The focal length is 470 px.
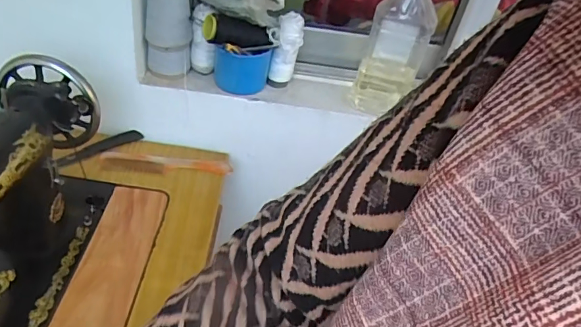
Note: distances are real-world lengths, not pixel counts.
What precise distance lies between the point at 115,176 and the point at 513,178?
67.8cm

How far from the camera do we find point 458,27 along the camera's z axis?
2.635ft

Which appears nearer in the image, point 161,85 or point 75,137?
point 75,137

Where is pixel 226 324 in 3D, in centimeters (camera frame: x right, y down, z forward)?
(-4.2, 10.5, 29.8)

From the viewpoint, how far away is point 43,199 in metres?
0.58

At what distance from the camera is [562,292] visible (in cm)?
15.1

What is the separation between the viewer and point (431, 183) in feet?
0.64

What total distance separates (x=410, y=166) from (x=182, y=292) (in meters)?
0.19

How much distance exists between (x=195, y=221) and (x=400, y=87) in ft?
1.31

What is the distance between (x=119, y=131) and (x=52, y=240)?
0.858 feet

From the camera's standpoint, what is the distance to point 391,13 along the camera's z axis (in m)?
0.72

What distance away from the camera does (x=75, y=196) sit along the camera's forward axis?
702 millimetres

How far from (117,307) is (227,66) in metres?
0.42

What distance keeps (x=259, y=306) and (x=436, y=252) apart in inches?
5.79

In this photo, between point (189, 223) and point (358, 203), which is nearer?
point (358, 203)

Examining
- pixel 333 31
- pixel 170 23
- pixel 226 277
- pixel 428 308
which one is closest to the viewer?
pixel 428 308

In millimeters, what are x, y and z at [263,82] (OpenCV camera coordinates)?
(-49, -143, 838)

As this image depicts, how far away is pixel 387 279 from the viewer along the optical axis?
20.6 cm

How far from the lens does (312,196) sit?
29.3cm

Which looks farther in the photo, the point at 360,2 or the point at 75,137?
the point at 360,2

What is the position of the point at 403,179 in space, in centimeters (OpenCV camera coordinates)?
(5.4, 0.8, 23.5)

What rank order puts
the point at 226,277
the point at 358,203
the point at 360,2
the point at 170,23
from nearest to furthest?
the point at 358,203, the point at 226,277, the point at 170,23, the point at 360,2

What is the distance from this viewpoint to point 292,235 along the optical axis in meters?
0.29
